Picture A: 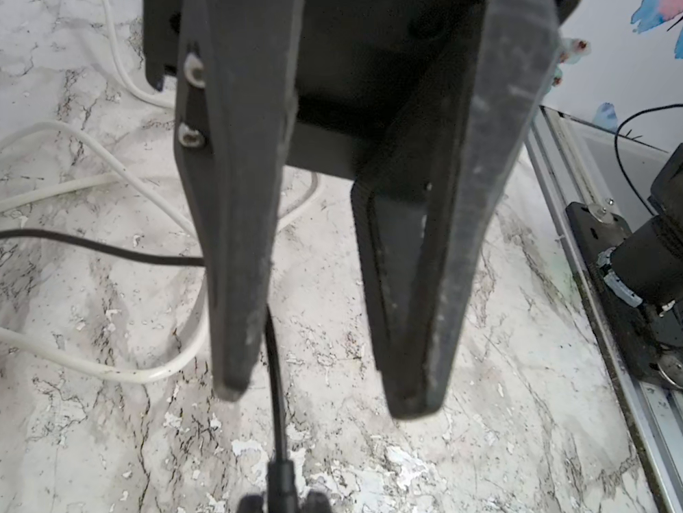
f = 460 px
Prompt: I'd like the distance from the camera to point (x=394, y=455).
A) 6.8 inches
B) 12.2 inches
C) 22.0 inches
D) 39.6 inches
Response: B) 12.2 inches

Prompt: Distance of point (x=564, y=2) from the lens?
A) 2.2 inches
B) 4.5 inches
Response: B) 4.5 inches

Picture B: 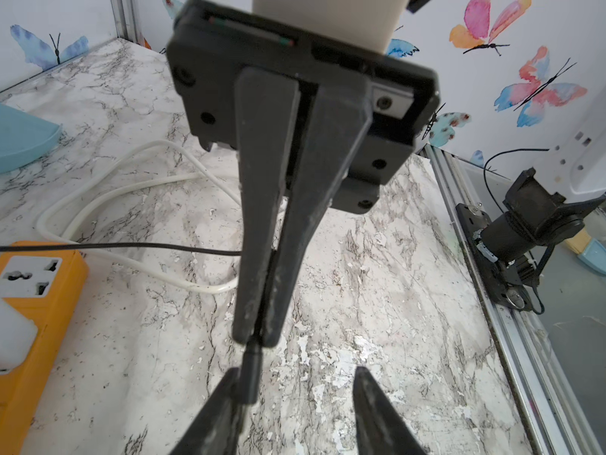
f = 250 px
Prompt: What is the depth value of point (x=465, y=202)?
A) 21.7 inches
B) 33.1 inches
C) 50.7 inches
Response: A) 21.7 inches

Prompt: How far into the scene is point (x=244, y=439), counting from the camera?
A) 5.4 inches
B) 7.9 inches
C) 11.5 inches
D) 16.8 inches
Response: B) 7.9 inches

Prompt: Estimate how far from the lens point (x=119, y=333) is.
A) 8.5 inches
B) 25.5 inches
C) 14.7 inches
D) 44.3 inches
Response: A) 8.5 inches

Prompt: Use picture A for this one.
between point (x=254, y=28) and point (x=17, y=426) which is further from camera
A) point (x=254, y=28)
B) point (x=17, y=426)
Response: B) point (x=17, y=426)

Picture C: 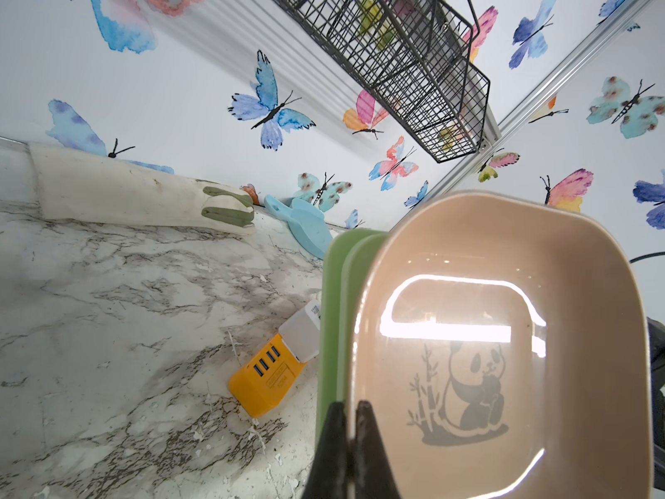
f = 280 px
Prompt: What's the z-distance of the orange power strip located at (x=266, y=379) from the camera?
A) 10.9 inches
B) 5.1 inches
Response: A) 10.9 inches

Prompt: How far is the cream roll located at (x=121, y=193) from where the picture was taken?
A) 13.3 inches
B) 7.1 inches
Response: A) 13.3 inches

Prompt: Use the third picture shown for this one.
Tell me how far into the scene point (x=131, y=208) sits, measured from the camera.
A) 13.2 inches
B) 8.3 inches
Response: A) 13.2 inches

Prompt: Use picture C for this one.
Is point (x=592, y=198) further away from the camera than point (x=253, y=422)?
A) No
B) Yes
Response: B) Yes

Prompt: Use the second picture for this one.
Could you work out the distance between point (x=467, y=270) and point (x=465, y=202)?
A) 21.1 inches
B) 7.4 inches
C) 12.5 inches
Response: B) 7.4 inches

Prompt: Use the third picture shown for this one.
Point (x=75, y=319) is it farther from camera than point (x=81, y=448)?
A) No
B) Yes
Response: B) Yes

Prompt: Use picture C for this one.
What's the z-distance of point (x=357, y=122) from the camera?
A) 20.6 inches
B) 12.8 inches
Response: A) 20.6 inches

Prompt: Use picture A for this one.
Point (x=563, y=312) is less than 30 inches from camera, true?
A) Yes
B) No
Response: A) Yes

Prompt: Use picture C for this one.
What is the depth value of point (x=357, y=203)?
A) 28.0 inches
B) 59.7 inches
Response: A) 28.0 inches

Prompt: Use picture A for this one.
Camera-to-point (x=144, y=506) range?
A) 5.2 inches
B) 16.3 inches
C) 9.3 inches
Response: C) 9.3 inches

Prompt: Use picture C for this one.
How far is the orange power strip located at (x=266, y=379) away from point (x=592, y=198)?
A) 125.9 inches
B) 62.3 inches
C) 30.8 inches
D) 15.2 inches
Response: C) 30.8 inches

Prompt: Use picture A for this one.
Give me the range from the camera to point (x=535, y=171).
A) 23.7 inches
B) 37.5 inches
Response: A) 23.7 inches

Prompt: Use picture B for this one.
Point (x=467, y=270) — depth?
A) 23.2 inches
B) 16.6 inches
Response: B) 16.6 inches

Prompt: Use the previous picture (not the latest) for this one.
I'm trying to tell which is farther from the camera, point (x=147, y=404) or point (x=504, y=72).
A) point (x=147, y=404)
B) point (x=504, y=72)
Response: B) point (x=504, y=72)

